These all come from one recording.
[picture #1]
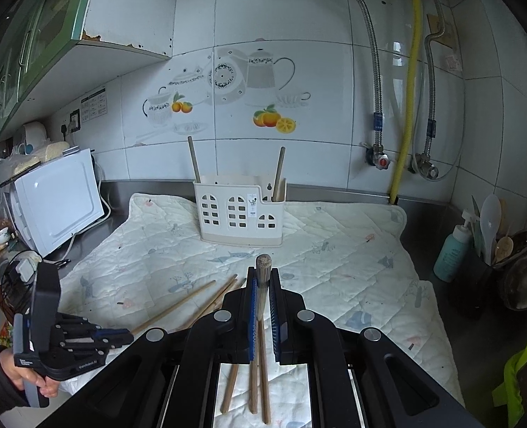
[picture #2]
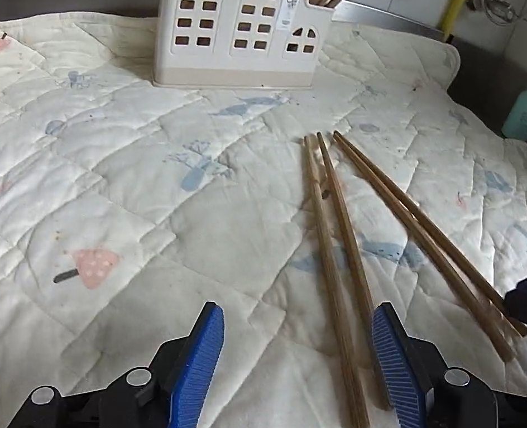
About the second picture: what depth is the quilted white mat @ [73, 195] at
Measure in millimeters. 199 mm
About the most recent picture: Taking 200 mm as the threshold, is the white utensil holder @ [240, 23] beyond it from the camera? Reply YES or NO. YES
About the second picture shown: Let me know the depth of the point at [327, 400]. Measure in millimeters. 135 mm
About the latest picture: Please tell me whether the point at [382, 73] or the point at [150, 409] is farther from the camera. the point at [382, 73]
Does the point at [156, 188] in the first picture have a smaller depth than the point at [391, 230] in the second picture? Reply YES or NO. NO
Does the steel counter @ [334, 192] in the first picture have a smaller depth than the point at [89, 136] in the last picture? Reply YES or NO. NO
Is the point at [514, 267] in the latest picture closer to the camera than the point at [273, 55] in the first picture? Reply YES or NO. YES
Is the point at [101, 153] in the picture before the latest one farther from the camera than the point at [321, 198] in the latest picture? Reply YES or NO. YES
